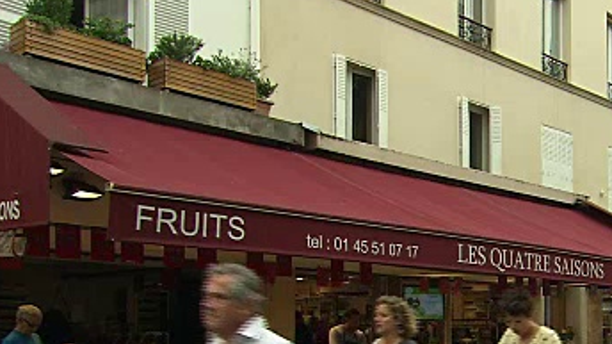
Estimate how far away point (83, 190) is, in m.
7.441
